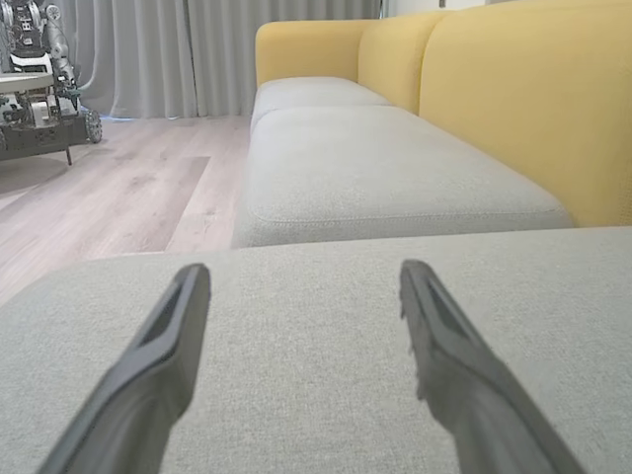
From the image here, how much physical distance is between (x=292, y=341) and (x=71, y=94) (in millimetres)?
2971

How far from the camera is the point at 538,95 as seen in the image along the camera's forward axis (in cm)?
96.3

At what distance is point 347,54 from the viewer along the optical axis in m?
2.79

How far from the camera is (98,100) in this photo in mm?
3773

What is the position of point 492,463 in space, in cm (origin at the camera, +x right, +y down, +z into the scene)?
(2.3, 3.0, 6.7)

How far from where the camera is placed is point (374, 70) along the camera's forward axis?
241.7cm

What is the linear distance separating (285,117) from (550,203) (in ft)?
2.80

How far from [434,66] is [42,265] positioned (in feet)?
4.53

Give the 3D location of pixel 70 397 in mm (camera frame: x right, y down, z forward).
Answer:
(-175, 114, 343)

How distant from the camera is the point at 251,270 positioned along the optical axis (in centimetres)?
51.2

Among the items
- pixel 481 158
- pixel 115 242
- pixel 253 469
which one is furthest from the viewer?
pixel 115 242

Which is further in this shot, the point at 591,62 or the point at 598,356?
the point at 591,62

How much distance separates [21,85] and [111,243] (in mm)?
1014

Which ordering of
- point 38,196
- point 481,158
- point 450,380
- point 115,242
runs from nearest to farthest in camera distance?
point 450,380, point 481,158, point 115,242, point 38,196

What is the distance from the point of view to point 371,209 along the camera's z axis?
789 mm

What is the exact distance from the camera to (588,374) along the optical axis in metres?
0.35

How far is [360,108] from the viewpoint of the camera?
1586 millimetres

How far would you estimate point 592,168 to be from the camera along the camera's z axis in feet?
2.68

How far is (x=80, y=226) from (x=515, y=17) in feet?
4.89

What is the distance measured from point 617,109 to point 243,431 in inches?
29.44

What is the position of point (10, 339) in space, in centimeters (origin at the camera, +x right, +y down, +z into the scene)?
(-27.2, 9.1, 42.3)

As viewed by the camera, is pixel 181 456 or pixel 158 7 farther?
pixel 158 7

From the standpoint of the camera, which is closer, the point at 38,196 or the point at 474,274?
the point at 474,274
